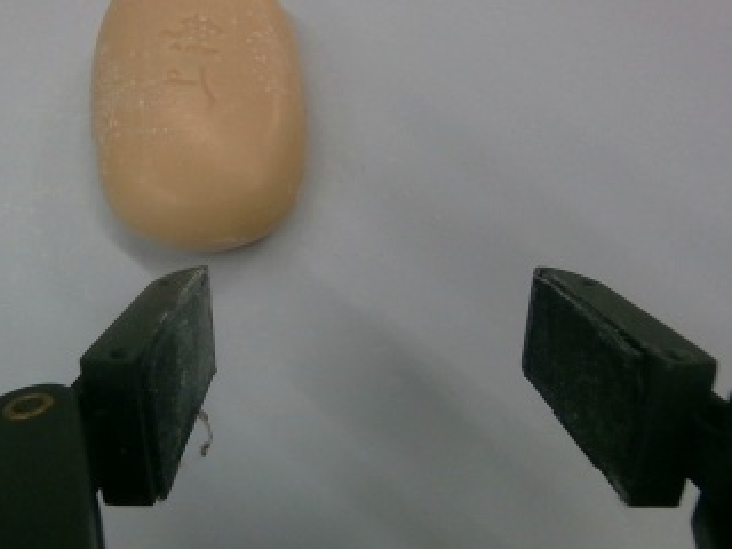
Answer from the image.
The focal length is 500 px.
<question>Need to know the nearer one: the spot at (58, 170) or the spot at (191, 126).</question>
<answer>the spot at (191, 126)</answer>
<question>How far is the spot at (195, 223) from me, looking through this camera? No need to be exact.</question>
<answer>about 5 in</answer>
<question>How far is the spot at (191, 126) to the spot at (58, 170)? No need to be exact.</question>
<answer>about 2 in</answer>
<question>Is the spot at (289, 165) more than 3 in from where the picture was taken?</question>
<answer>yes</answer>
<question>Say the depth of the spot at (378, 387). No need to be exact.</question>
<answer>about 5 in</answer>
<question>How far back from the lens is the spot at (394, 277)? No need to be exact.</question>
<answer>about 6 in</answer>
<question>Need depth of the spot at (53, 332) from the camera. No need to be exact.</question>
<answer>about 5 in</answer>
